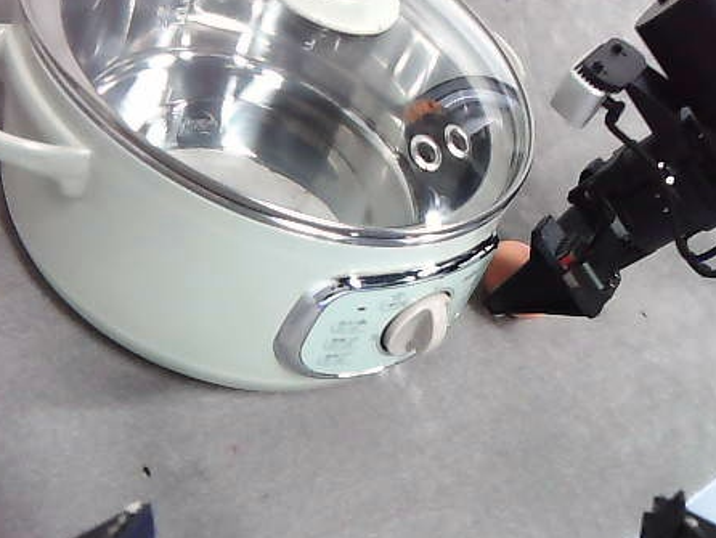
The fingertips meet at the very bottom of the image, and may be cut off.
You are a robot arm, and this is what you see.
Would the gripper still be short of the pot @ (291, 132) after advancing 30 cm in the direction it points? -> yes
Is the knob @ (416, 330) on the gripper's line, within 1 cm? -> no
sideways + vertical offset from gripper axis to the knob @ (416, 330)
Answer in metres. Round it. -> right: 0.01; down: 0.03
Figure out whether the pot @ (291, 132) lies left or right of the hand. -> left
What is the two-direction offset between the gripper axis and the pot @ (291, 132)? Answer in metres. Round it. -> left: 0.07; up: 0.06
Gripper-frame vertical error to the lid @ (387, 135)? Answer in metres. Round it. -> up: 0.05
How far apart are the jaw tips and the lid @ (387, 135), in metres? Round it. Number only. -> 0.35
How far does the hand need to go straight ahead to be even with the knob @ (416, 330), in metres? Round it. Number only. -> 0.21
